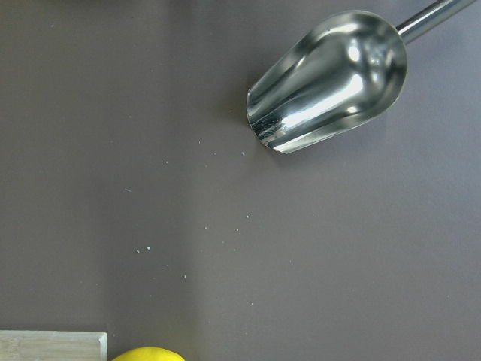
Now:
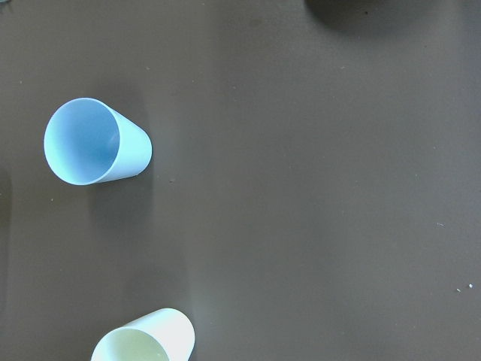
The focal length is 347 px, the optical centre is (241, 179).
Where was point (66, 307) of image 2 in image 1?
out of view
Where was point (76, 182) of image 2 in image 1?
out of view
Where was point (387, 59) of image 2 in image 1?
[96, 23]
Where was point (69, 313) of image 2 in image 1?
out of view
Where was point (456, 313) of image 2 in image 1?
[134, 272]
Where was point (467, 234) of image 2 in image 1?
[150, 200]
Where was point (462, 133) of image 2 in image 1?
[156, 106]
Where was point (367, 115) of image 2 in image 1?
[71, 77]
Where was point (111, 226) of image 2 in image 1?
out of view
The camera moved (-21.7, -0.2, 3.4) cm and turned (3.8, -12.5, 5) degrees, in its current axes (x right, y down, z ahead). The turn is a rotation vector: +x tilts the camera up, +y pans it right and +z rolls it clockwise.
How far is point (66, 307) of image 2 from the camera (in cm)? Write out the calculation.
In image 1: out of view, so can't triangulate
Depth ~ 39.4 cm
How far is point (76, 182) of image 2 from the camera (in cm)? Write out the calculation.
In image 1: out of view, so can't triangulate
Depth ~ 30.8 cm
